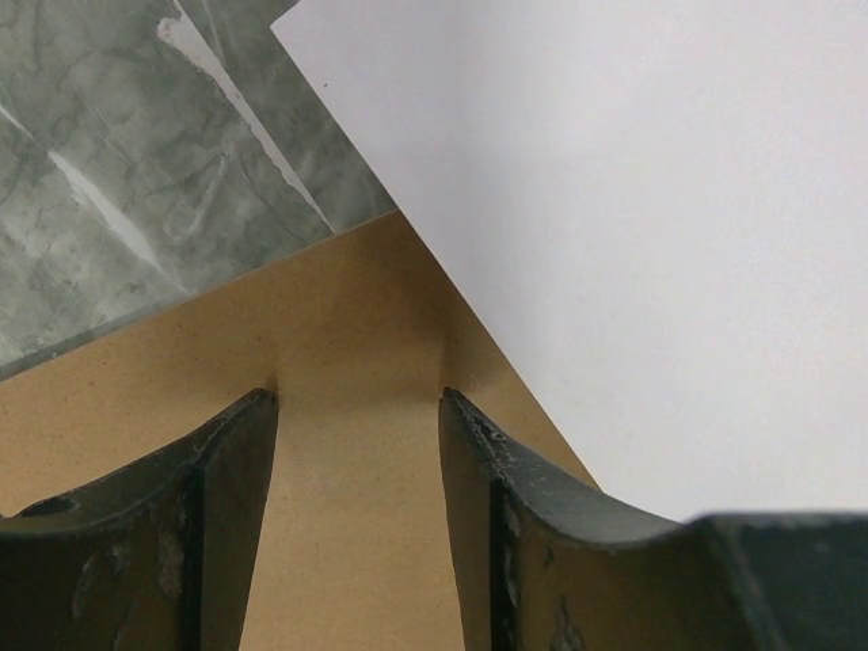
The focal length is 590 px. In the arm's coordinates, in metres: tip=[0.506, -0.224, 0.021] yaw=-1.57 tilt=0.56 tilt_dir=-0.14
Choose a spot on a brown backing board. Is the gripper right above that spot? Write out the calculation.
Brown backing board: pixel (345, 328)
Where the gripper would land: (353, 387)
Error right in the picture ≈ -0.002 m
Error up in the picture ≈ 0.016 m
Picture right, in the arm's axes = (cos(yaw), sin(yaw)) = (cos(-1.57), sin(-1.57)) = (0.001, -1.000)
Picture up, in the arm's axes = (-sin(yaw), cos(yaw)) = (1.000, 0.001)
Move = error right × picture right + error up × picture up = -0.002 × (0.001, -1.000) + 0.016 × (1.000, 0.001) = (0.016, 0.002) m
New position = tip + move = (0.506, -0.224) + (0.016, 0.002) = (0.522, -0.222) m
Length of the move = √(0.016² + 0.002²) = 0.016 m
Lined up (within 0.02 m)? 0.016 < 0.02, so yes
